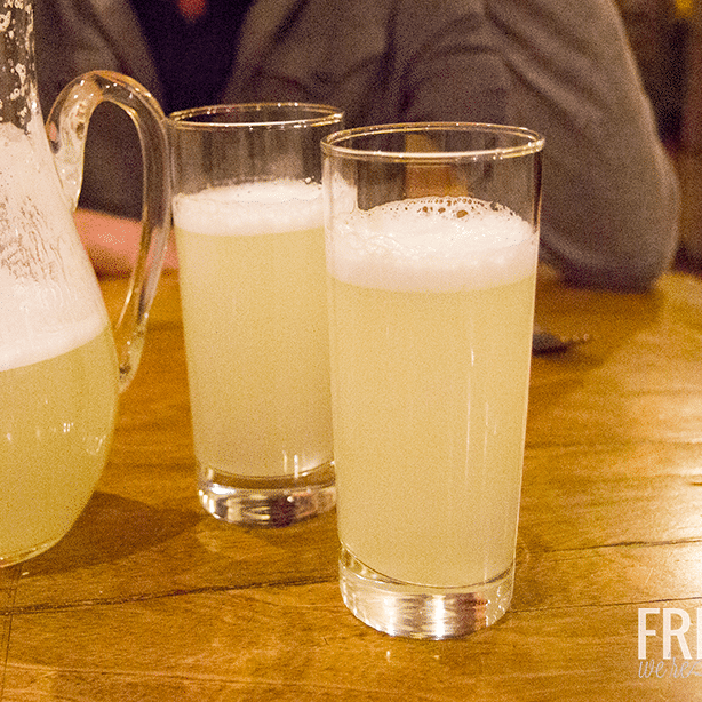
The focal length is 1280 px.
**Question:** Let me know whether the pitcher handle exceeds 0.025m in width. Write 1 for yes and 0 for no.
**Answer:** 1

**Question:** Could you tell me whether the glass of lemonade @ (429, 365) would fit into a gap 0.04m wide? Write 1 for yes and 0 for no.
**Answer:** 0

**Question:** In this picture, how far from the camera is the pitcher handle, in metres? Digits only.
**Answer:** 0.502

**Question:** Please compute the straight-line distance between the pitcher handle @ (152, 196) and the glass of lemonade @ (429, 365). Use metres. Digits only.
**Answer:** 0.140

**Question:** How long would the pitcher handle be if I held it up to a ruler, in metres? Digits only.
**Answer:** 0.123

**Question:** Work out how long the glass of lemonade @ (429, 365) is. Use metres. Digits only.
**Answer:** 0.170

